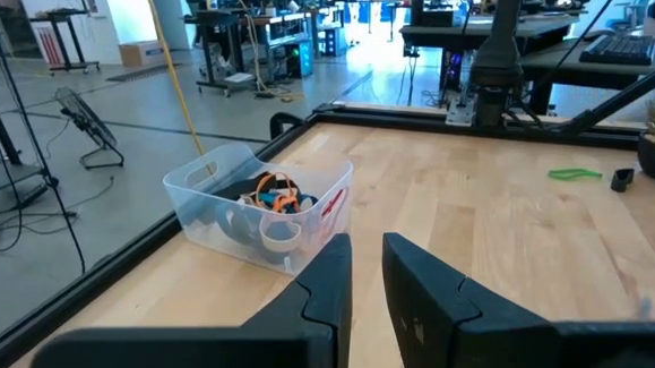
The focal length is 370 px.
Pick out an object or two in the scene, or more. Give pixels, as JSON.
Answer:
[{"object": "green band", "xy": [575, 176]}, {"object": "black band", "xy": [622, 179]}]

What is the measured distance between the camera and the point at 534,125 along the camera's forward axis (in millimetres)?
705

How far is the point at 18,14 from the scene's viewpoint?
5118mm

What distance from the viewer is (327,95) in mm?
3861

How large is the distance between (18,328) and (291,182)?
289 millimetres

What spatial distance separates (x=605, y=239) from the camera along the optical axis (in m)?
0.416

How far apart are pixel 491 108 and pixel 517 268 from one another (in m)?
0.419

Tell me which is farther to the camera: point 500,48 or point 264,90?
point 264,90

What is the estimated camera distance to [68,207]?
2187 mm

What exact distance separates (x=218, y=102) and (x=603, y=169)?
411.1 centimetres

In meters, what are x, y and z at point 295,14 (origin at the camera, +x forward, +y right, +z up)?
(4.546, -0.398, 2.125)

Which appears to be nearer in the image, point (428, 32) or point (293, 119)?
point (293, 119)

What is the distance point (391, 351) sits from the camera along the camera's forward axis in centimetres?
29.7

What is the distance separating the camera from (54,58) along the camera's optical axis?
5.324m

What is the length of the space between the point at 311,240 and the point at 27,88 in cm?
597.2

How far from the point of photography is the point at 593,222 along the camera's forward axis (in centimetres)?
44.6

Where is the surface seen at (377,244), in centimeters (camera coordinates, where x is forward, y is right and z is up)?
(42.7, 5.8, -7.0)

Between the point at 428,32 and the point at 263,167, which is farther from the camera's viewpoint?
the point at 428,32
